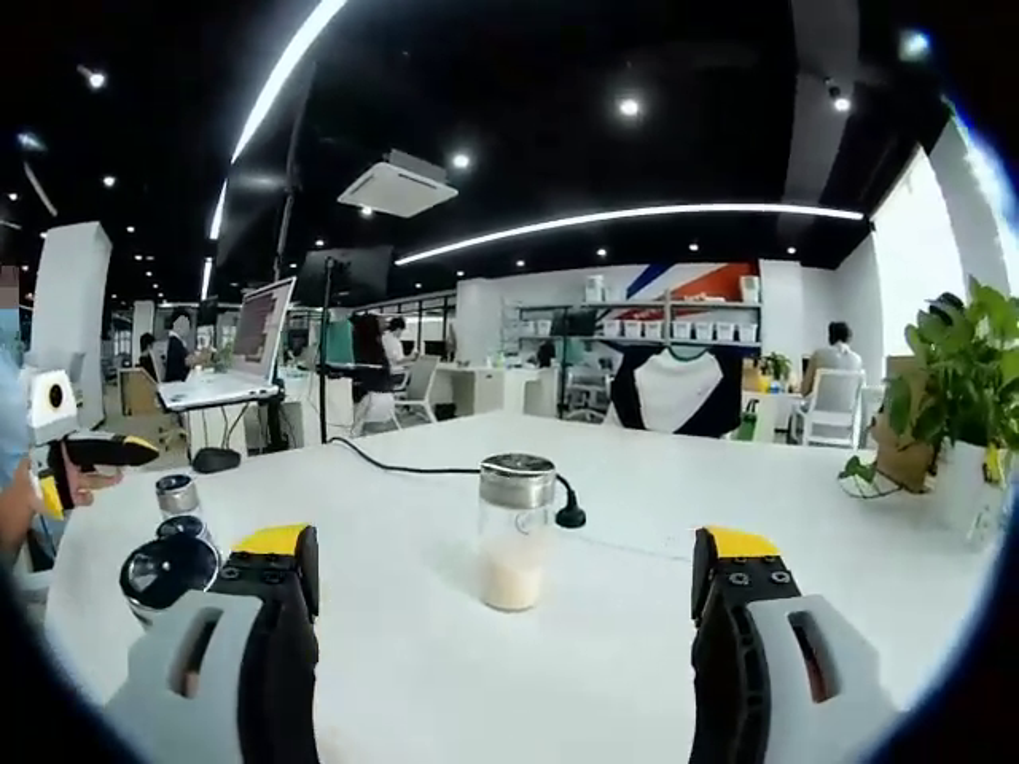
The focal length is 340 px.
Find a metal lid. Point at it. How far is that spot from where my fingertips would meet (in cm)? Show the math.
Where the fingertips would meet: at (533, 518), depth ≈ 12.8 cm
Metal lid: at (518, 481), depth ≈ 21.2 cm
Ahead = object depth - fingertip depth = 21.2 - 12.8 = 8.4 cm
Right of the fingertips ≈ -0.3 cm
Down from the fingertips ≈ 1.0 cm
Straight-line distance = sqrt(ahead^2 + right^2 + down^2) = sqrt(8.4^2 + (-0.3)^2 + 1.0^2) = 8.5 cm
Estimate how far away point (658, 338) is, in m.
4.455
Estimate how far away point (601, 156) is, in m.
2.722
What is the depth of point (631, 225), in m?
4.255
